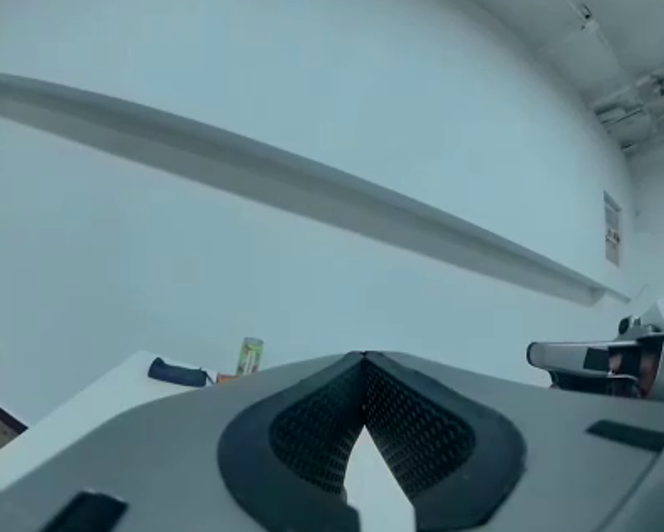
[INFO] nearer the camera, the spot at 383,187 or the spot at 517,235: spot at 383,187
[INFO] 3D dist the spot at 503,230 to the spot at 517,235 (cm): 10.4
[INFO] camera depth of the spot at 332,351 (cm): 98.0
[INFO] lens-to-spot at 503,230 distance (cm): 99.2
